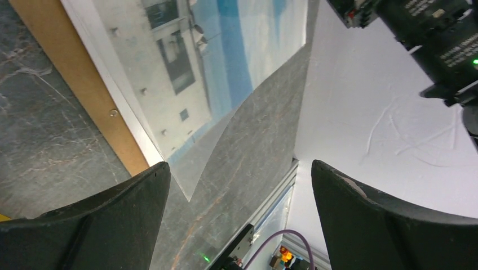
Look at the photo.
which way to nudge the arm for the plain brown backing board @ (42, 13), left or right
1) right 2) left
2)
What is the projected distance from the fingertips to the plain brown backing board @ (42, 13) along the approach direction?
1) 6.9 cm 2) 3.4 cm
2)
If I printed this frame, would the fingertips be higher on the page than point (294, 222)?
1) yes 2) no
1)
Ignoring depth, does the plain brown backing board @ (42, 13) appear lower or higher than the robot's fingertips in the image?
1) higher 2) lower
1)
